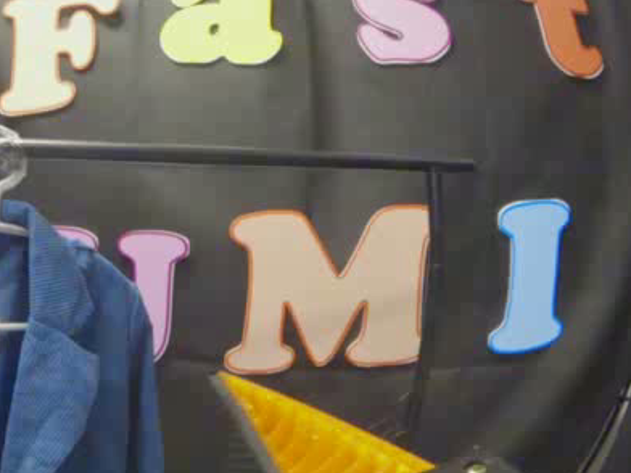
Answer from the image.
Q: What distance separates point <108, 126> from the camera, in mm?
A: Around 874 millimetres.
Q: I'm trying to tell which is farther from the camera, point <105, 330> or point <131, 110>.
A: Point <131, 110>.
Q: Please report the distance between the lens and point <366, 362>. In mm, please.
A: Around 903 millimetres.
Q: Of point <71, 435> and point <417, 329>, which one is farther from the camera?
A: Point <417, 329>.
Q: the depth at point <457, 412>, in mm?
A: Around 917 millimetres.
